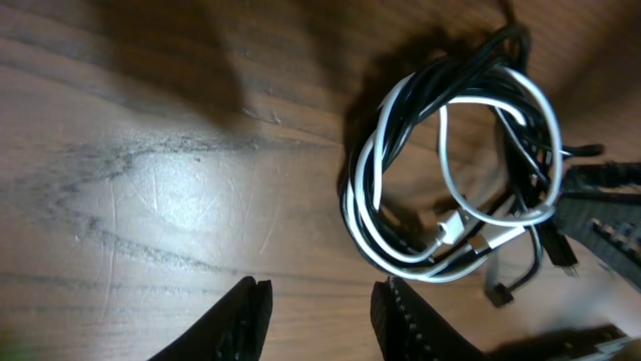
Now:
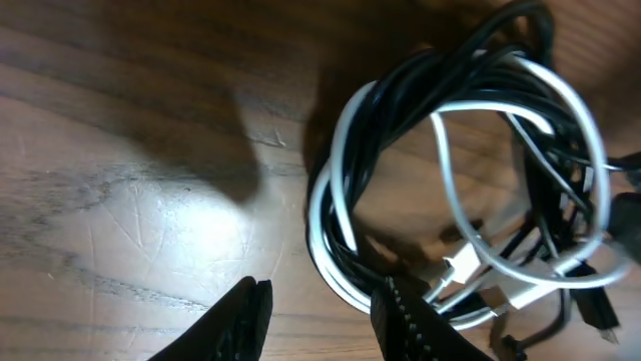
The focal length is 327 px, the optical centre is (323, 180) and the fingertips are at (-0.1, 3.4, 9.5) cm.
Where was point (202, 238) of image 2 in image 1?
[209, 204]
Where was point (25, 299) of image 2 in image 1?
[54, 259]
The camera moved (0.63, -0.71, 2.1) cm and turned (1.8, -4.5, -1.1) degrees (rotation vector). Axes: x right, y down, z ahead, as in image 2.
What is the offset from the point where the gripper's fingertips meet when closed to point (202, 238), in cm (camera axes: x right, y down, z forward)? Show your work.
In image 1: (209, 204)
Lens distortion: small
Corrected for the turn = (209, 204) rotated by (-1.8, 4.5, 1.1) degrees = (236, 212)
Disparity in x = 236 - 202 = 34 px
Pixels from centre = 236 - 323 = -87 px
Depth = (focal length * move right - pixels from centre * move ahead) / disparity = (327 * 0.63 - (-87) * 2.1) / 34 = (206.01 - (-182.7)) / 34 = 388.71 / 34 = 11.4 cm
Right of the camera = (x - centre x) * depth / focal length = (202 - 323) * 11.4 / 327 = -4.2 cm
Down from the camera = (y - centre y) * depth / focal length = (238 - 180) * 11.4 / 327 = 2.0 cm
From the fingertips = (right, down, depth) - fingertips = (-4.2, 2.0, 11.4) - (-0.1, 3.4, 9.5) = (-4.1, -1.4, 1.9) cm
Between the fingers? no
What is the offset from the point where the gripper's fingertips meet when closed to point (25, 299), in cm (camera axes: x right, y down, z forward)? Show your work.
In image 1: (54, 259)
Lens distortion: small
Corrected for the turn = (54, 259) rotated by (-1.8, 4.5, 1.1) degrees = (91, 260)
Disparity in x = 91 - 25 = 66 px
Pixels from centre = 91 - 323 = -232 px
Depth = (focal length * move right - pixels from centre * move ahead) / disparity = (327 * 0.63 - (-232) * 2.1) / 66 = (206.01 - (-487.2)) / 66 = 693.21 / 66 = 10.5 cm
Right of the camera: about -9.7 cm
Down from the camera: about 3.9 cm
From the fingertips = (right, down, depth) - fingertips = (-9.7, 3.9, 10.5) - (-0.1, 3.4, 9.5) = (-9.6, 0.5, 1.0) cm
Between the fingers? no
